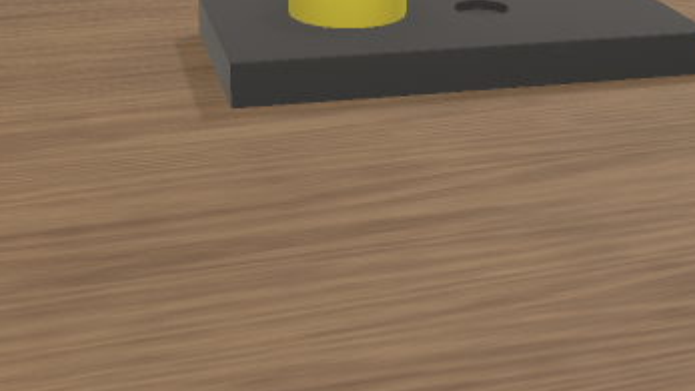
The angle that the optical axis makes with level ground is 24°.
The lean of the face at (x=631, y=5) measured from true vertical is 90°.
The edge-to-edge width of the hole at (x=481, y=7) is 0.021 metres.
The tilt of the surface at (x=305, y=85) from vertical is 0°.
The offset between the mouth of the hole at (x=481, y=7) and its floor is 0.004 metres.
